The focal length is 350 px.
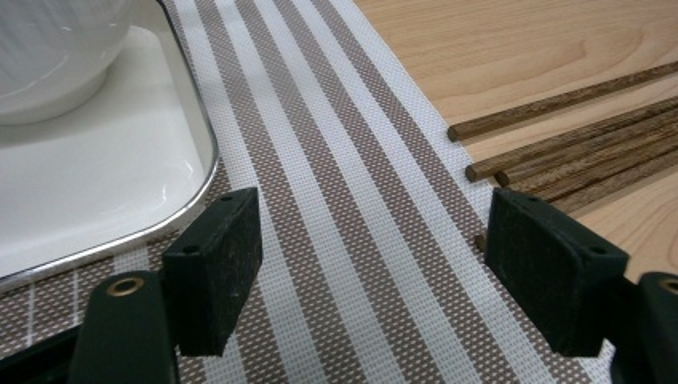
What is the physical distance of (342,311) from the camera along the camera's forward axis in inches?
4.65

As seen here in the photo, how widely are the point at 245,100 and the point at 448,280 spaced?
0.12 meters

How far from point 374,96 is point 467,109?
48mm

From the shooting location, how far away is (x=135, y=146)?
5.71 inches

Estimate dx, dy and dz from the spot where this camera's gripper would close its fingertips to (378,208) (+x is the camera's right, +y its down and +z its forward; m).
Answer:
(0.006, 0.005, 0.029)

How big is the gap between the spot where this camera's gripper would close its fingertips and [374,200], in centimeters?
3.2

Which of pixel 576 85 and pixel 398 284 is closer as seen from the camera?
pixel 398 284

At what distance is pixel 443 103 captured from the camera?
17.7 cm

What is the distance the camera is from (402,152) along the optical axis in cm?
15.7

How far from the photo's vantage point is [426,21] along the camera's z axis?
21.6cm

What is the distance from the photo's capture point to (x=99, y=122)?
0.491ft

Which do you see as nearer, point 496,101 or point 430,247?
point 430,247

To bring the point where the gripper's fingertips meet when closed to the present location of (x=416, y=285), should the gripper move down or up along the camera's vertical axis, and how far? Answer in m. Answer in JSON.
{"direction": "down", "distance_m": 0.032}

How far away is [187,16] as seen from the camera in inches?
7.86

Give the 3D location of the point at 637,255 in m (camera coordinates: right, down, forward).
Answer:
(0.119, 0.025, 0.138)

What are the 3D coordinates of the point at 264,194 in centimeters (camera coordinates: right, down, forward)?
(-3.0, 0.1, 14.1)

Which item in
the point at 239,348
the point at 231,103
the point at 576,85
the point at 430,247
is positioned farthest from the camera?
the point at 576,85

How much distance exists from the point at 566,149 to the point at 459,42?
9.1cm

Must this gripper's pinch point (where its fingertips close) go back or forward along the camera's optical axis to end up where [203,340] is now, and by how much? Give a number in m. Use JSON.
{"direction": "back", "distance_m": 0.044}

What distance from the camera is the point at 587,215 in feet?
0.48

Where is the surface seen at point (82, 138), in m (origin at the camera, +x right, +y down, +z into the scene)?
(-0.108, -0.023, 0.144)

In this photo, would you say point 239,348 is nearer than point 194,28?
Yes

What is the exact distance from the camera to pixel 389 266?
0.13 meters

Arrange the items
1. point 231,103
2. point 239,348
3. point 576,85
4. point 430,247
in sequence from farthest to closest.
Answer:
point 576,85 → point 231,103 → point 430,247 → point 239,348

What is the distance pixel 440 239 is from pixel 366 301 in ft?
0.13

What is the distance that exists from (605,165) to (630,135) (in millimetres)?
31

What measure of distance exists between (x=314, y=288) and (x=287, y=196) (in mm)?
40
